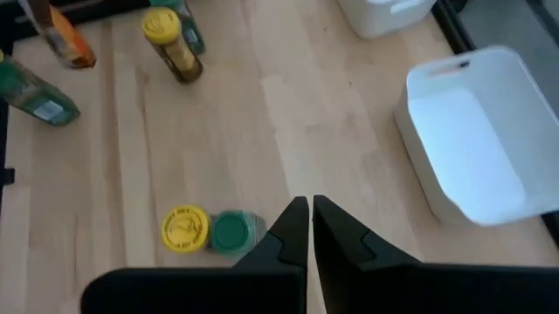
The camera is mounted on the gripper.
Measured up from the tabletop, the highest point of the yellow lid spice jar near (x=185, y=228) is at eleven centimetres.
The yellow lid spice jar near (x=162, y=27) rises eleven centimetres from the tabletop.
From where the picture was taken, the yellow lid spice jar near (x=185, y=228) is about twenty-eight centimetres away.
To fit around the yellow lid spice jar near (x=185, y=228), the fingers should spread five centimetres.
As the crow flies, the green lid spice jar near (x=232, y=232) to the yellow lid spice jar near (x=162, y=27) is twenty-seven centimetres.
